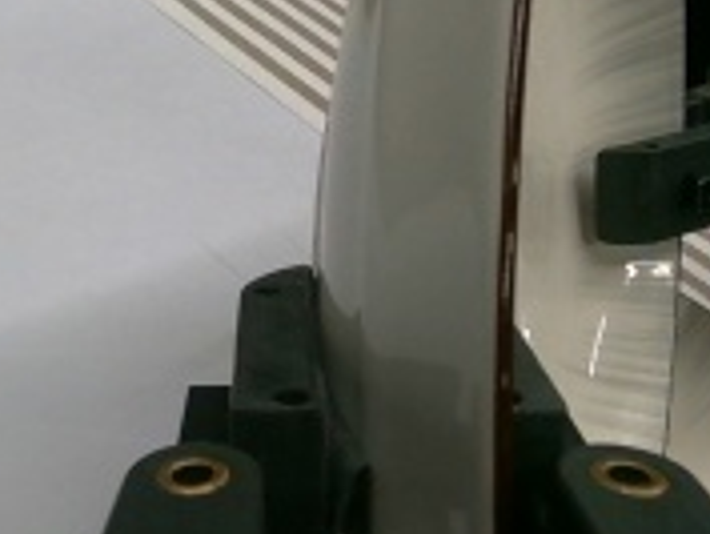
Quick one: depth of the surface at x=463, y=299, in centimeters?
Approximately 7.4 centimeters.

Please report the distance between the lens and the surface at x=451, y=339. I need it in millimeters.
I'd estimate 74 millimeters.

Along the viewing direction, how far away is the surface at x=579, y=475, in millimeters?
It's 74 millimeters away.

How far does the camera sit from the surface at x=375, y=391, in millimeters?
Its depth is about 79 millimeters.

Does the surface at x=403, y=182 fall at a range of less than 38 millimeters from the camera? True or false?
False.

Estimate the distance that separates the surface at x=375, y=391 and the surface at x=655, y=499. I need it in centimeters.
Looks like 2.5 centimeters.

